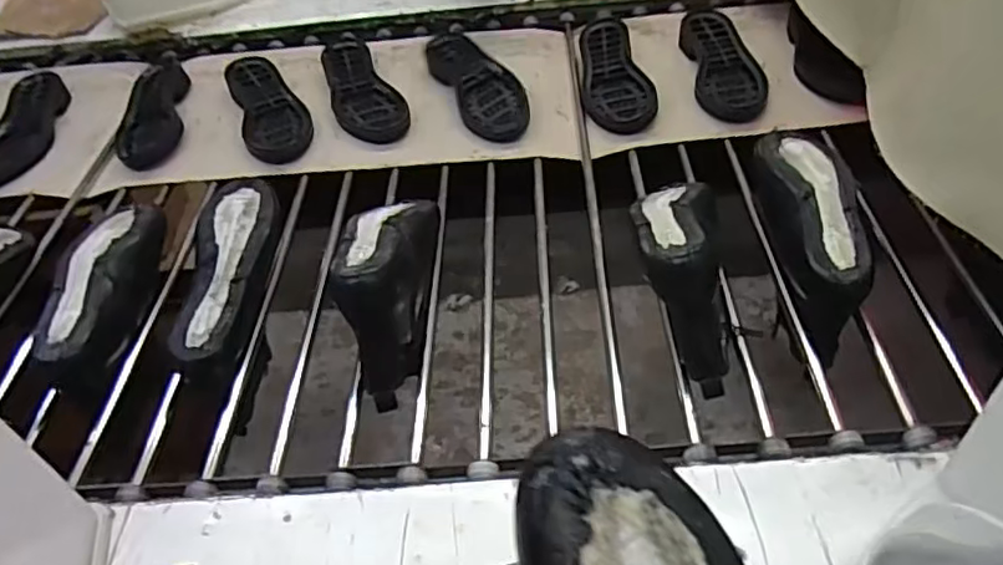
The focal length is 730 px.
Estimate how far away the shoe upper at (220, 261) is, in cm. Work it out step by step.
Edge pixels: (251, 180), (206, 361)
True size ~ 18.8 cm
Size in the image = sqrt((251 - 206)**2 + (361 - 180)**2) = 187 px
Distance from the camera = focal length * true size / size in the image = 730 * 18.8 / 187 = 73.4 cm
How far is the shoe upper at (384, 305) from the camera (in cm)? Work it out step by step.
Edge pixels: (409, 200), (380, 412)
True size ~ 20.6 cm
Size in the image = sqrt((409 - 380)**2 + (412 - 200)**2) = 214 px
Distance from the camera = focal length * true size / size in the image = 730 * 20.6 / 214 = 70.3 cm
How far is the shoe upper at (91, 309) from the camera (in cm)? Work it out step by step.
Edge pixels: (148, 203), (55, 387)
True size ~ 20.8 cm
Size in the image = sqrt((148 - 55)**2 + (387 - 203)**2) = 206 px
Distance from the camera = focal length * true size / size in the image = 730 * 20.8 / 206 = 73.7 cm
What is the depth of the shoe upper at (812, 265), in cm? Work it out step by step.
Edge pixels: (760, 137), (832, 365)
True size ~ 23.1 cm
Size in the image = sqrt((832 - 760)**2 + (365 - 137)**2) = 239 px
Distance from the camera = focal length * true size / size in the image = 730 * 23.1 / 239 = 70.6 cm
